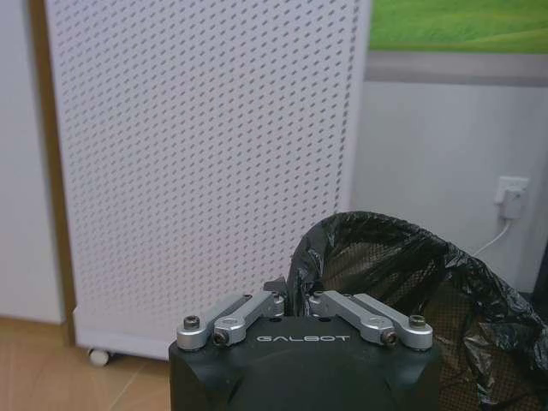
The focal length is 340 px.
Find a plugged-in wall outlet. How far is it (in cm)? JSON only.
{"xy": [515, 184], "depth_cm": 100.7}
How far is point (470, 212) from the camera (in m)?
1.053
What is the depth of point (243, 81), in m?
0.555
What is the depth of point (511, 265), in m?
1.072
